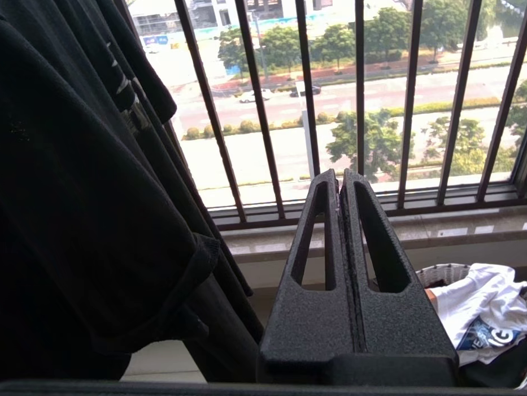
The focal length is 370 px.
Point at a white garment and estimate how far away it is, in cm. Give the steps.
Pixel: (482, 310)
Endpoints: (469, 269), (505, 350)
Span in the image = sqrt((505 - 469)^2 + (350 - 269)^2) = 89 px
True span: about 21.2 cm
Depth = focal length * true span / span in the image = 370 * 21.2 / 89 = 88.1 cm
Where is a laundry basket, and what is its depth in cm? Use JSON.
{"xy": [452, 272], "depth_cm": 101.7}
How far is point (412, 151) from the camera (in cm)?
111.0
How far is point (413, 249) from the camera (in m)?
1.196
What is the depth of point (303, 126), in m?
1.052
